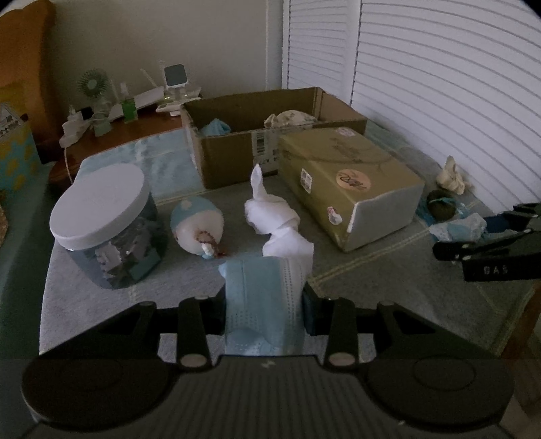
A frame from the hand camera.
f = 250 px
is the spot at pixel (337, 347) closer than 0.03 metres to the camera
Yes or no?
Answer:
no
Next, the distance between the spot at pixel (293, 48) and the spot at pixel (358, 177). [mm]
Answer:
802 millimetres
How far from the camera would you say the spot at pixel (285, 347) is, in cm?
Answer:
10.4 centimetres
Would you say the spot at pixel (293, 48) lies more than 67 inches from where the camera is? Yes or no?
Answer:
no
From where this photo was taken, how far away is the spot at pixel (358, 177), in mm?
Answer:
196 millimetres
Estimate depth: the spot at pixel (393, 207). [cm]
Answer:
20.0 centimetres
